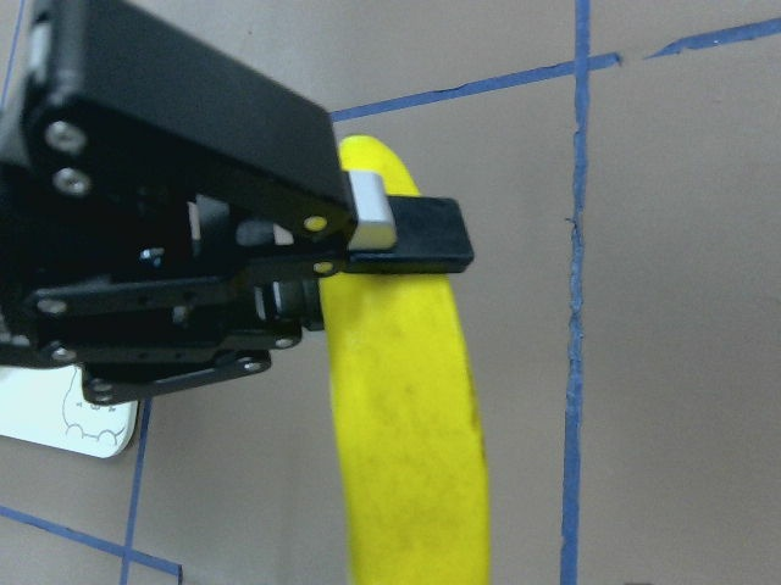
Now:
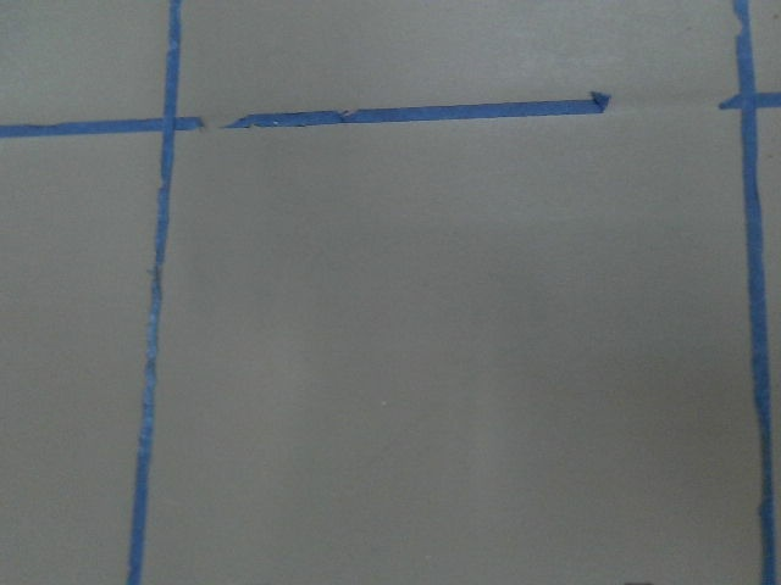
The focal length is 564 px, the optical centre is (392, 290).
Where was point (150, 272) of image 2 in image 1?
[568, 218]
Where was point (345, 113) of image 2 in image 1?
out of view
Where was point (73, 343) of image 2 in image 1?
[486, 294]
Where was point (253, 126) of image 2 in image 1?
[685, 49]
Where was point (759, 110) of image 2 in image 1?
out of view
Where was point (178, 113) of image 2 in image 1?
[592, 53]
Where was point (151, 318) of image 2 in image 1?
[572, 266]
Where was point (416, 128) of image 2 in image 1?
out of view
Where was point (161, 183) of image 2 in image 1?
[576, 126]
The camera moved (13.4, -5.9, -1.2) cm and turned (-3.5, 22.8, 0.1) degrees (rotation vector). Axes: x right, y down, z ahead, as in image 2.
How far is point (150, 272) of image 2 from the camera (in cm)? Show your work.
In image 1: (568, 218)
Lens distortion: small
Corrected for the turn = (568, 218) rotated by (3.5, -22.8, -0.1) degrees = (338, 186)
Parallax in x = 338 - 150 = 188 px
Pixels from centre = 338 - 392 = -54 px
Depth = (focal length * move right - pixels from centre * move ahead) / parallax = (564 * 13.4 - (-54) * (-1.2)) / 188 = (7557.6 - 64.8) / 188 = 7492.8 / 188 = 39.9 cm
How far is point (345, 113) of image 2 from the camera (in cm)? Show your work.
In image 1: out of view, so can't triangulate
Depth by eye ~ 39.6 cm
